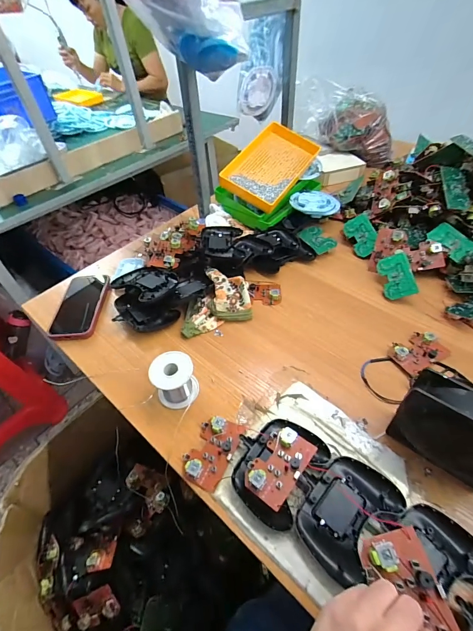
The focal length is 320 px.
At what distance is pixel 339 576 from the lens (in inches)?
13.24

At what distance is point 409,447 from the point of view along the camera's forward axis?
43.2cm

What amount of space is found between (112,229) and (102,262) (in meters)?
0.840

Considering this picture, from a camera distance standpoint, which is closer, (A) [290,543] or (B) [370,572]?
(B) [370,572]

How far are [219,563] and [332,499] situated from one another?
400 millimetres

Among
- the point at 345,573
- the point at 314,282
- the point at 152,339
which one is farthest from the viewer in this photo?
the point at 314,282

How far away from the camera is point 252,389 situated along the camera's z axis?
503 millimetres

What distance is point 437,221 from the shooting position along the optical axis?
0.663 m

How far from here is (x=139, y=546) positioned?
60.7 cm

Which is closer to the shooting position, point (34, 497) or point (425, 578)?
point (425, 578)

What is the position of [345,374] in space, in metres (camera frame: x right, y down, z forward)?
(0.175, 0.095, 0.511)

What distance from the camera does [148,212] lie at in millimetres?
1631

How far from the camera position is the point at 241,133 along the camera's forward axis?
1404 mm

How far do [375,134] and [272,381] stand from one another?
2.674ft

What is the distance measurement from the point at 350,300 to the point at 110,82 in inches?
74.47

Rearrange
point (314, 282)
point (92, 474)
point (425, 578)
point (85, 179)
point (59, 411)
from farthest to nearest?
1. point (59, 411)
2. point (85, 179)
3. point (92, 474)
4. point (314, 282)
5. point (425, 578)

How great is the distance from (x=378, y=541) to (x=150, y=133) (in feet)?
4.328

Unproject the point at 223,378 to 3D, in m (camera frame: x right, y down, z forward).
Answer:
(-0.021, 0.102, 0.517)

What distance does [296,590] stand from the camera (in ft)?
1.110

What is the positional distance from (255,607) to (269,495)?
199 mm

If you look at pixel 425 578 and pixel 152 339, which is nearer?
pixel 425 578

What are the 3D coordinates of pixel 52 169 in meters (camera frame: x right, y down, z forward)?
(-0.585, -0.463, 1.016)

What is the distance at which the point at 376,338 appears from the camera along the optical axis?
0.563 m
